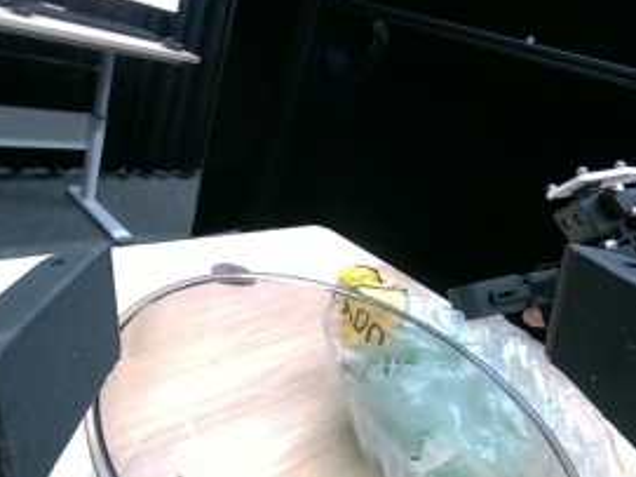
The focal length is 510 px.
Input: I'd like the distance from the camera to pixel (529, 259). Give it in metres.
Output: 1.296 m
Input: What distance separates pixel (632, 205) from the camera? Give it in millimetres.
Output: 363 mm
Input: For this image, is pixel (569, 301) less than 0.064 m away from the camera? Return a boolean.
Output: False
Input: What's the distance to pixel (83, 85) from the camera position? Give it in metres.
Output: 2.177 m
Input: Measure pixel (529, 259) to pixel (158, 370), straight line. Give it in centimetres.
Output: 123.1 cm
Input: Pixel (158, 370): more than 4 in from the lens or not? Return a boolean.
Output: True
